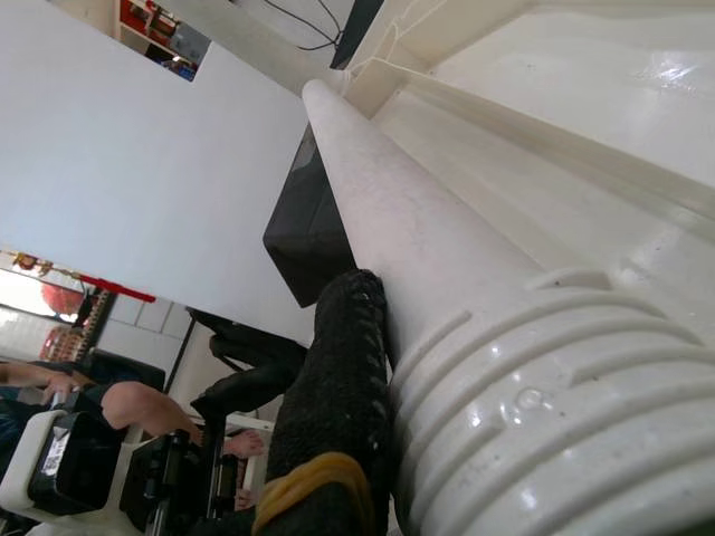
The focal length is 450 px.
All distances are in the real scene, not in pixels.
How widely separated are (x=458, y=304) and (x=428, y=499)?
3.1 cm

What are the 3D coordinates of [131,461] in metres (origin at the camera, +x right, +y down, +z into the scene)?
(-0.117, 0.105, 0.234)

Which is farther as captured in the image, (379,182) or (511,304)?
(379,182)

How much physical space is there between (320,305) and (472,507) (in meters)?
0.042

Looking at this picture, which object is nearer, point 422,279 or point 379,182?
point 422,279

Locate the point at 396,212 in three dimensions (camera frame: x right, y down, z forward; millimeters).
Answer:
(10, -11, 107)

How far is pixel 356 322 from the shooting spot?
0.247 ft

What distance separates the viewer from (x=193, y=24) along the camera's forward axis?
376mm

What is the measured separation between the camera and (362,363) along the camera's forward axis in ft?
0.225

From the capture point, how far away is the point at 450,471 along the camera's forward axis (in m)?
0.068

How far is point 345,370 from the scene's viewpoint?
0.067 metres

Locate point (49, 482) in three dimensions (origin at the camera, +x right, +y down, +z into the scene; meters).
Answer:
(-0.132, 0.096, 0.195)

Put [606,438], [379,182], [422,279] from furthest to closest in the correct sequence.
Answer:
[379,182] → [422,279] → [606,438]

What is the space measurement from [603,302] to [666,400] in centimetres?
1.8

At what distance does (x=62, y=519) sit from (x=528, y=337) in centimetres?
24.9

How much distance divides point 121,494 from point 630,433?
24.9 cm

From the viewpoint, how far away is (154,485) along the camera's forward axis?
0.738ft

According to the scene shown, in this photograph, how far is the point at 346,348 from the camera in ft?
0.230

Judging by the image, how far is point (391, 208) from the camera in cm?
11.0

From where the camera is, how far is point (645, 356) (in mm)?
69

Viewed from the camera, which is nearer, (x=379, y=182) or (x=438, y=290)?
(x=438, y=290)

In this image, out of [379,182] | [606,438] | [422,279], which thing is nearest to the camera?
[606,438]

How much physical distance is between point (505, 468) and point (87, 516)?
0.238 m
